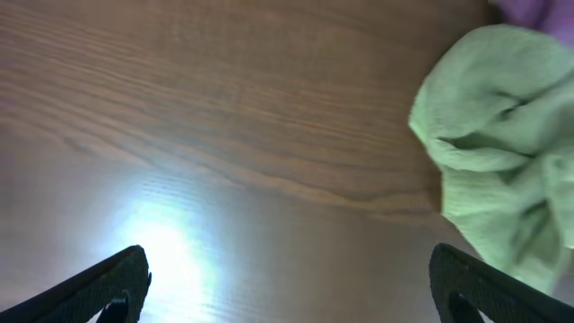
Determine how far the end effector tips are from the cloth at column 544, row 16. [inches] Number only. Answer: 14.0
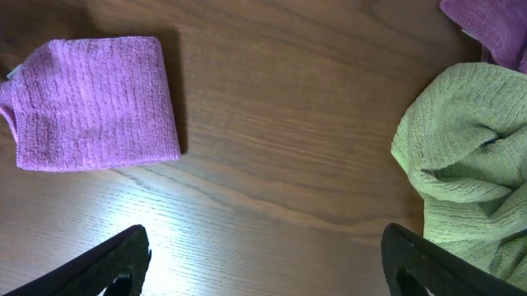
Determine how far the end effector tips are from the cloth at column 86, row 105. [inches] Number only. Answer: 9.9
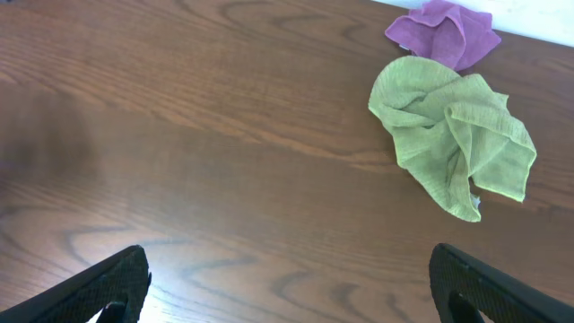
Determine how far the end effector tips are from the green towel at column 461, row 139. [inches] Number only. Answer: 17.0
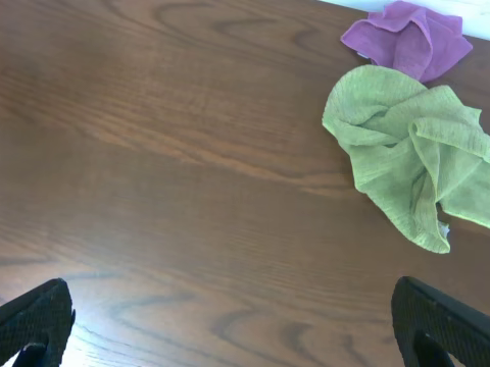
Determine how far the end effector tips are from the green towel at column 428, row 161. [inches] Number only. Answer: 17.1
